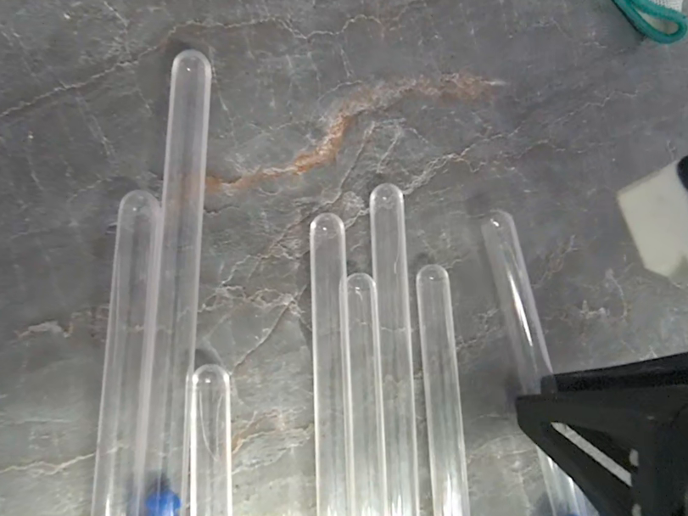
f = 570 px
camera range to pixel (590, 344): 30.5 centimetres.
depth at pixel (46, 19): 17.4 centimetres.
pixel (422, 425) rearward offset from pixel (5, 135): 7.9 centimetres.
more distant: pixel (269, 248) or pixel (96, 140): Pixel (269, 248).
